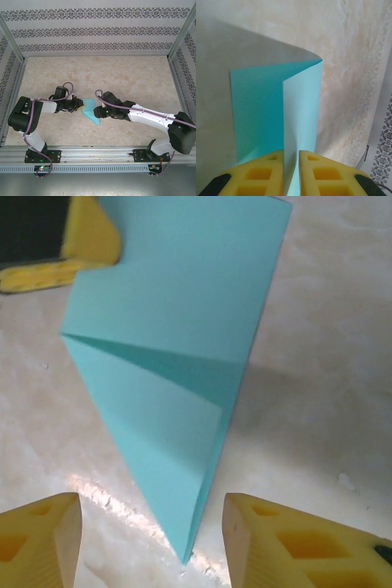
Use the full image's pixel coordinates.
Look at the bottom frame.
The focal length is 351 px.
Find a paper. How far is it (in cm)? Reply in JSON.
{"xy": [178, 303], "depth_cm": 18.9}
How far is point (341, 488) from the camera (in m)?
0.162
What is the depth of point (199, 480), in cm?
17.7
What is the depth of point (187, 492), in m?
0.178
